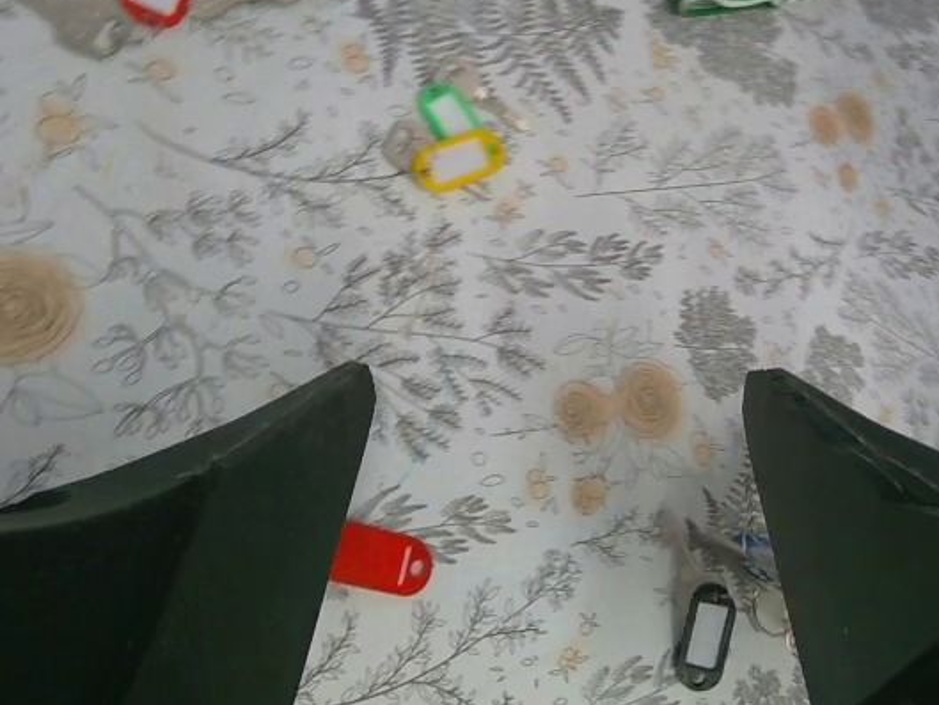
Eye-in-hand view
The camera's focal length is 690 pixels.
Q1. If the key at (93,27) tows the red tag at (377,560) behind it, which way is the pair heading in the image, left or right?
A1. left

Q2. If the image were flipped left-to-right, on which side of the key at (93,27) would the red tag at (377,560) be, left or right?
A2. left

